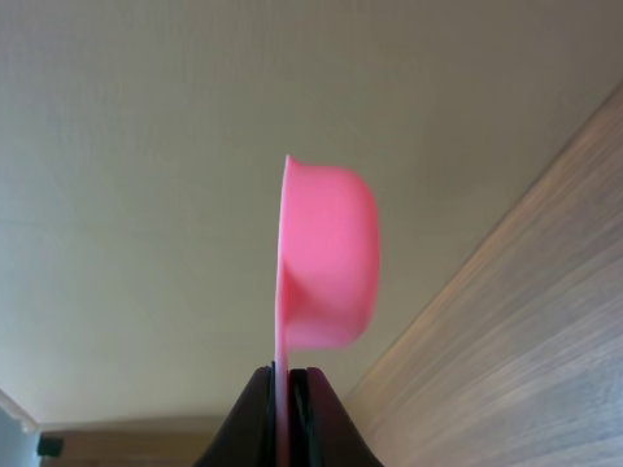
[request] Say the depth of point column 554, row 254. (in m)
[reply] 0.408 m.
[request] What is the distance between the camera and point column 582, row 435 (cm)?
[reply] 37.1 cm.
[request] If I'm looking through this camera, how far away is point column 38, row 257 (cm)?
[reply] 46.7 cm.
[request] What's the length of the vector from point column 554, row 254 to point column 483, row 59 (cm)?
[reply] 20.3 cm.
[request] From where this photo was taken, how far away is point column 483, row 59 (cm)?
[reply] 31.9 cm.
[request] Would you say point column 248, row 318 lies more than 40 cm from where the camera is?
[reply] Yes.
